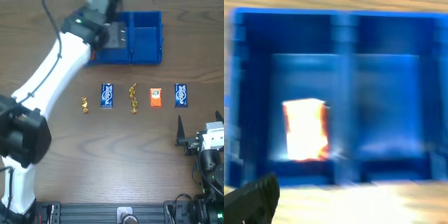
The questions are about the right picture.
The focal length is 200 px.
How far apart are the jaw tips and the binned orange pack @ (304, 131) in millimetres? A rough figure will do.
134 mm, roughly.
